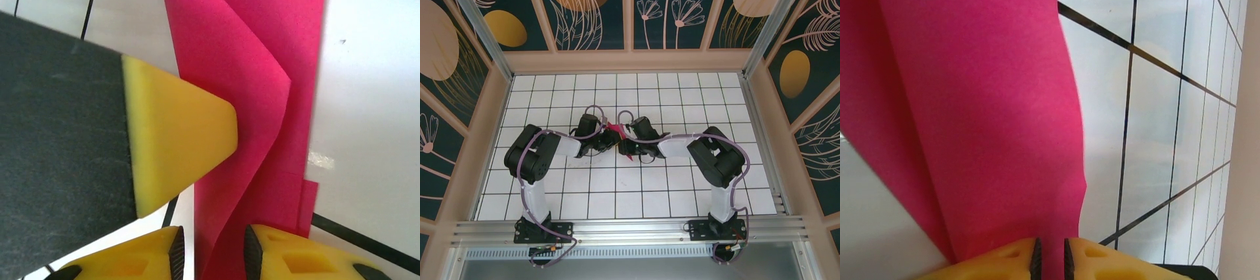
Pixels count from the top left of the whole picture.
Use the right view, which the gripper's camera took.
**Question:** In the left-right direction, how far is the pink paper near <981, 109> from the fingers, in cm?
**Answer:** 1.9 centimetres left

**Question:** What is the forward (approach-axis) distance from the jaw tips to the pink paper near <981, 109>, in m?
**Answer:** 0.005 metres

